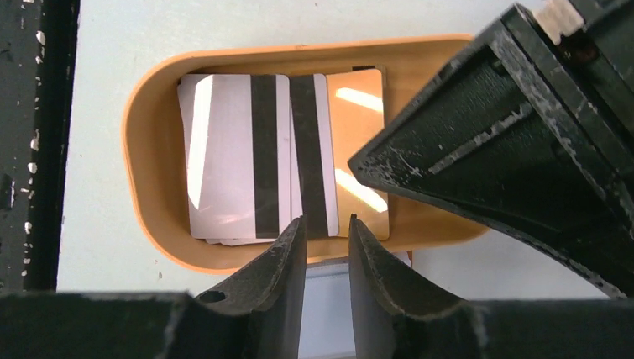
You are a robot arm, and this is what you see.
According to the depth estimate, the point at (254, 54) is 16 cm from the camera.
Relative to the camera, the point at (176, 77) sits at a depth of 18 cm.
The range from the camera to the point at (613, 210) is 9 cm.
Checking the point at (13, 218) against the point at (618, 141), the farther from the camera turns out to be the point at (13, 218).
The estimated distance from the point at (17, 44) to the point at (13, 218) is 9 cm.
